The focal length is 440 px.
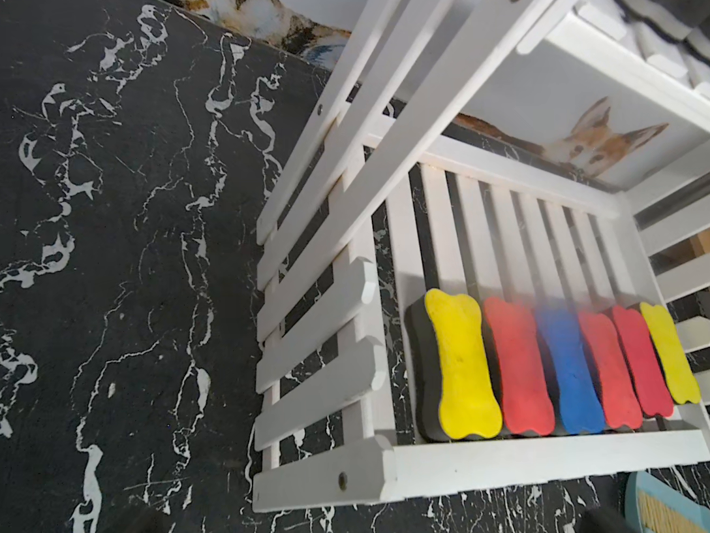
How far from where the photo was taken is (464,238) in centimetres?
28.7

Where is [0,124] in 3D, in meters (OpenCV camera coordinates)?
(-0.244, -0.091, 0.317)

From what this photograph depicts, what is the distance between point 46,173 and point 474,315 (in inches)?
11.91

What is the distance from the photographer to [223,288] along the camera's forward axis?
0.338 meters

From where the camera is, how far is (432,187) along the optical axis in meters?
0.281

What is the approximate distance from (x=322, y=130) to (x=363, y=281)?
11.4 cm

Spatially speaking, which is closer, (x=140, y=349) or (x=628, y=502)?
(x=140, y=349)

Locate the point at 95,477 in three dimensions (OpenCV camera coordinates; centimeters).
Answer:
(-14.9, 11.4, 25.6)

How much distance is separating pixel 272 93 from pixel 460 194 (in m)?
0.241

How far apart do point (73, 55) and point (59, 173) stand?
0.352 feet

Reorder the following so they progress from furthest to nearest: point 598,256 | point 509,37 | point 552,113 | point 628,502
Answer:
1. point 552,113
2. point 628,502
3. point 598,256
4. point 509,37

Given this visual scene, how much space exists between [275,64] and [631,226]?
0.368m

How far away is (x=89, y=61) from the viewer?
0.369m

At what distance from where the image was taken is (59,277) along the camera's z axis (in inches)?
11.51

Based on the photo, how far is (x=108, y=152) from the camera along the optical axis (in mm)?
343

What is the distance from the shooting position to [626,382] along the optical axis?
256 mm

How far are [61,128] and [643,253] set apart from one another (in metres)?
0.456

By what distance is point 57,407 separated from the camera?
0.262 metres

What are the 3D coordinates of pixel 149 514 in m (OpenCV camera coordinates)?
(-0.044, 0.050, 0.095)

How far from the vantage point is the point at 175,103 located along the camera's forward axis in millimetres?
388

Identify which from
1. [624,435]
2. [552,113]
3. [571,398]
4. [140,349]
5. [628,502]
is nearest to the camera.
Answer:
[571,398]

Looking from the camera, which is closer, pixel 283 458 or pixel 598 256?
pixel 283 458
